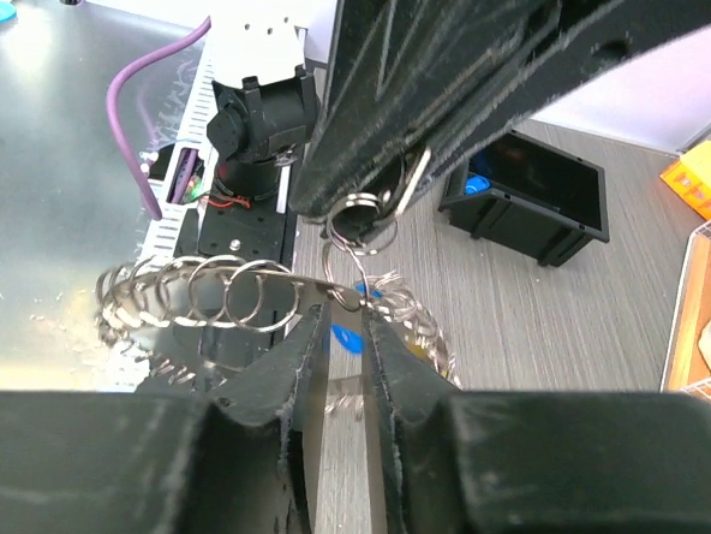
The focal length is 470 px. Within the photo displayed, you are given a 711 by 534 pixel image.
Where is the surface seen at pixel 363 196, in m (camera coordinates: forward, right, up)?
(0.120, 0.002, 0.018)

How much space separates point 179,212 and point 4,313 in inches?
6.68

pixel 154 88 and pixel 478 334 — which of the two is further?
pixel 154 88

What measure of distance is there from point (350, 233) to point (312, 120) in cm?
30.6

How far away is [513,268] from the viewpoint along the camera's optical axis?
547 millimetres

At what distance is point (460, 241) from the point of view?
548 mm

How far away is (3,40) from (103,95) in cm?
13.2

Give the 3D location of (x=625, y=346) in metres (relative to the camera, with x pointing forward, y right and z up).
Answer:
(0.532, 0.306, -0.091)

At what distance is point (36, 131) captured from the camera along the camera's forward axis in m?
0.470

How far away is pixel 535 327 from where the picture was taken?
512 mm

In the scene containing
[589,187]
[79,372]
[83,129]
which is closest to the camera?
[79,372]

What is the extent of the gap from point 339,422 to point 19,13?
595mm

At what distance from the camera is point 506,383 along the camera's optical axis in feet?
1.531

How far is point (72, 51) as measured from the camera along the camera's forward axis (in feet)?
1.764

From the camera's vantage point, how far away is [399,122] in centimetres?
11.0

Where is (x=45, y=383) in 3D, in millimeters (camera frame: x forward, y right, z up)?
(357, -239, -89)

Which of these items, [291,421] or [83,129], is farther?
[83,129]

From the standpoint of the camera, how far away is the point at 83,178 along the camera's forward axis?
456 mm

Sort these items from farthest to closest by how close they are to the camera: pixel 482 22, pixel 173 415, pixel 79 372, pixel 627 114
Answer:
pixel 627 114
pixel 79 372
pixel 482 22
pixel 173 415

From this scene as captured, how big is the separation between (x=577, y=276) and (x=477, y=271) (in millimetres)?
137

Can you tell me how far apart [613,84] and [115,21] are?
72.8cm

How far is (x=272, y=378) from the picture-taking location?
0.089 metres

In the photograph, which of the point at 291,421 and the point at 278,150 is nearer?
the point at 291,421
